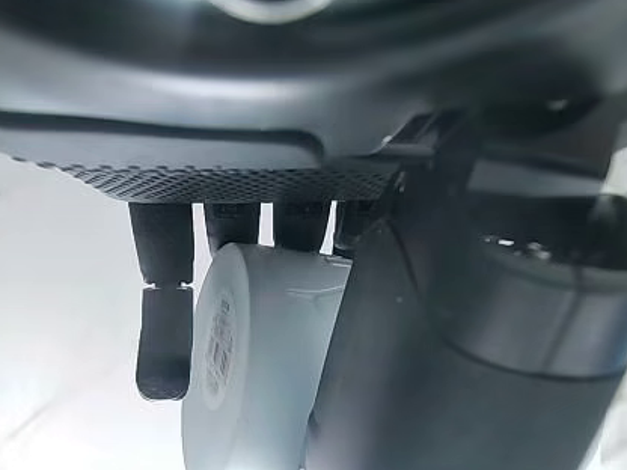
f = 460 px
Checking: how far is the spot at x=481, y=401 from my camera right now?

Maybe 6.2cm.

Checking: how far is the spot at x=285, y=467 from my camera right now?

Maybe 9.3cm.

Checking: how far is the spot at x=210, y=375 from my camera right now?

Maybe 11.8cm.

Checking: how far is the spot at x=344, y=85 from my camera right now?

Maybe 5.8cm.

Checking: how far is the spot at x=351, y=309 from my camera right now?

Maybe 7.7cm.

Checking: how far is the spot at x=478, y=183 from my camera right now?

Maybe 6.2cm.

